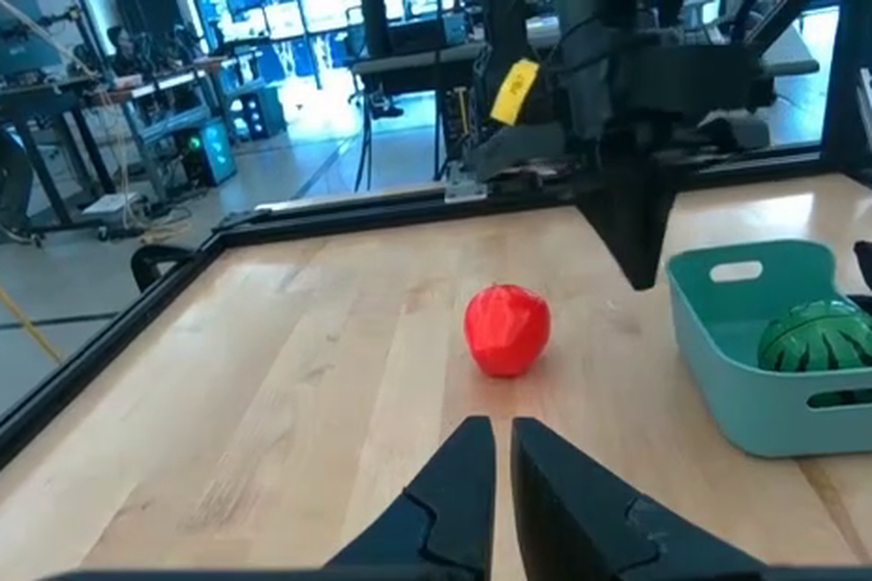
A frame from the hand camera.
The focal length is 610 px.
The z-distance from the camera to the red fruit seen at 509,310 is 16.0 in.
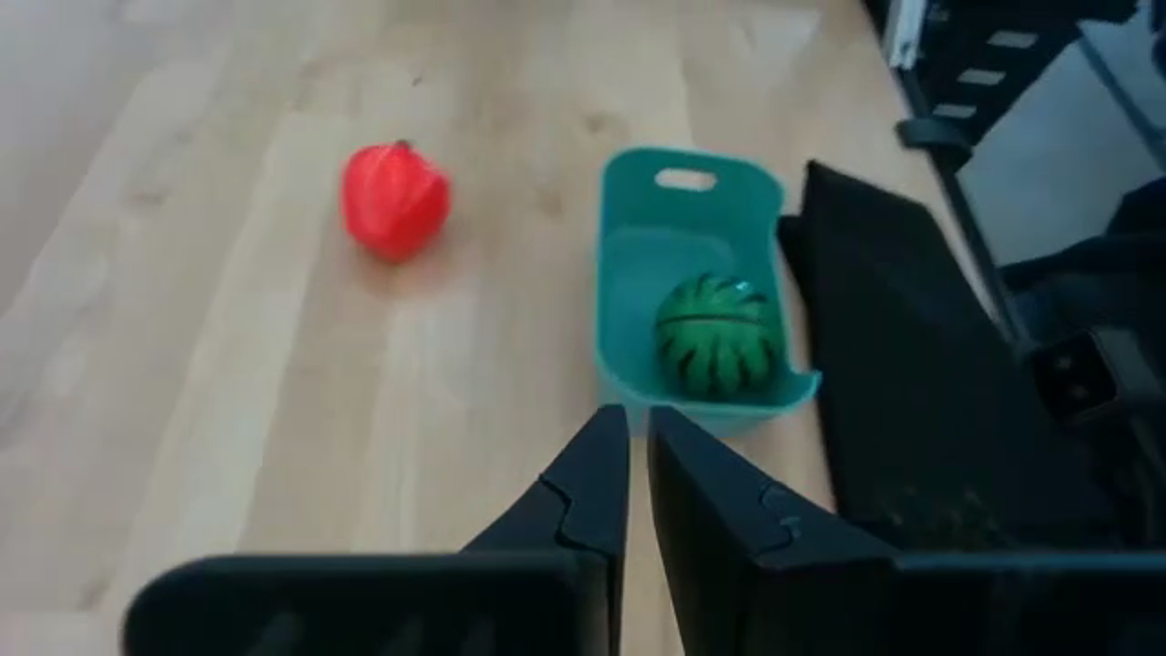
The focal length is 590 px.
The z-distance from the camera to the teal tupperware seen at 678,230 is 14.6 in.
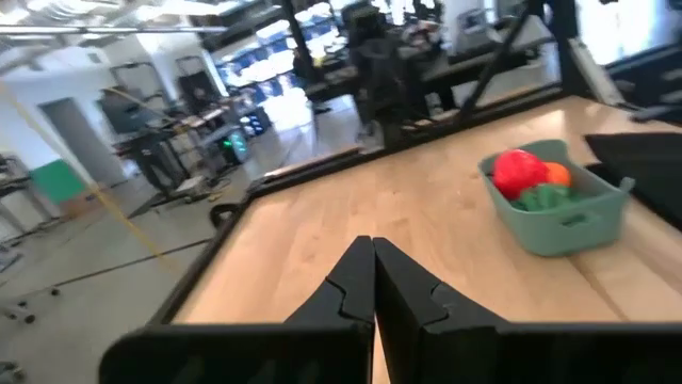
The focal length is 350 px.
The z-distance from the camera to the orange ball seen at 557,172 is 15.2 in.
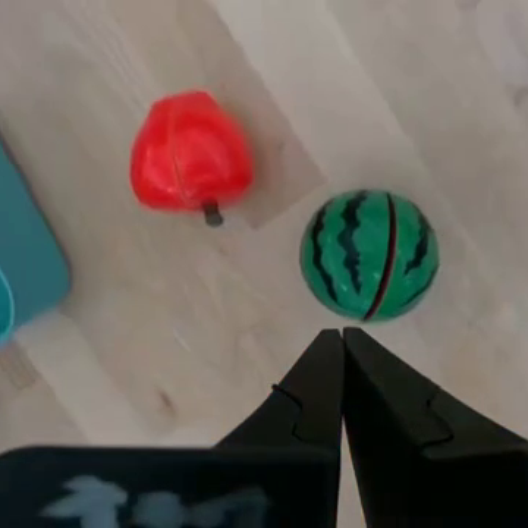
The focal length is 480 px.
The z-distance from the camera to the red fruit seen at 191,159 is 8.2 in.
